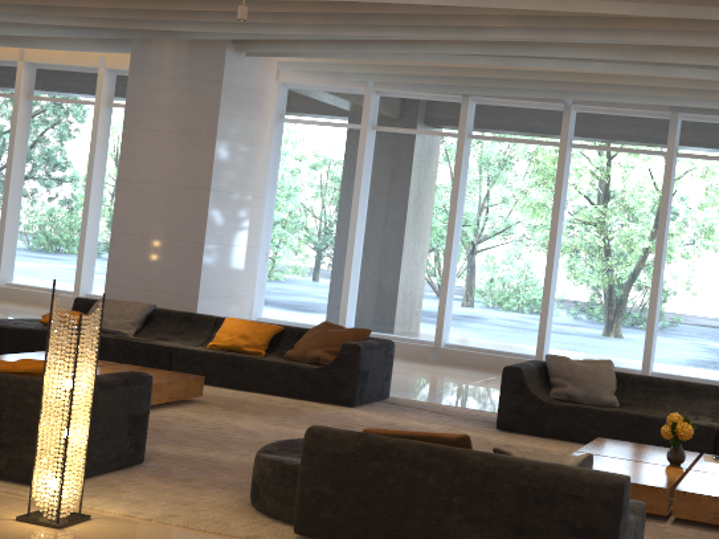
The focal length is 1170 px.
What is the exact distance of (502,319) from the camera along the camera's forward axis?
15.3 m

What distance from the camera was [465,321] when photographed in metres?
15.5

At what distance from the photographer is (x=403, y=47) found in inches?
484

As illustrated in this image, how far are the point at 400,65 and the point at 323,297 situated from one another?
335 centimetres

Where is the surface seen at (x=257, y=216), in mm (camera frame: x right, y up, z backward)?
(-1256, 664, -15003)

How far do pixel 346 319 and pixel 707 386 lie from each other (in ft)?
21.8

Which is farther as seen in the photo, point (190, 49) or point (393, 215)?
point (393, 215)

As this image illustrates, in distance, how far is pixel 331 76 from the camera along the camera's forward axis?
16019 millimetres

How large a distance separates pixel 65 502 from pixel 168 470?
1.38 metres

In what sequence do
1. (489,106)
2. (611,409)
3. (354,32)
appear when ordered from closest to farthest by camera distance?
(611,409), (354,32), (489,106)

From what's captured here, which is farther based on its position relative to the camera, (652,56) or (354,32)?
(354,32)

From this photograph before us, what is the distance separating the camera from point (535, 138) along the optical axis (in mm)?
15117

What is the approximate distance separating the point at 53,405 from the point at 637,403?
5743mm

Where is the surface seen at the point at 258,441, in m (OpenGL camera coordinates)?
(-0.71, -1.24, -8.64)

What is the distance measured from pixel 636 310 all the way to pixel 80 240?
8.06 m

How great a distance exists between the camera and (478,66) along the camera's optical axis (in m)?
14.3

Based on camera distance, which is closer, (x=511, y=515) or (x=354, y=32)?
(x=511, y=515)

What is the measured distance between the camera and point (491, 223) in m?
15.3

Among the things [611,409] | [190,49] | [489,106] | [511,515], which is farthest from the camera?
[489,106]

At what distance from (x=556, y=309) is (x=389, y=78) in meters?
3.73

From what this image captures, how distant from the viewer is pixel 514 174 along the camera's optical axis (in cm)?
1522

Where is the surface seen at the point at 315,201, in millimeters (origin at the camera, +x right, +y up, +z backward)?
(-586, 927, -16338)

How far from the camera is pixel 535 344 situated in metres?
15.1
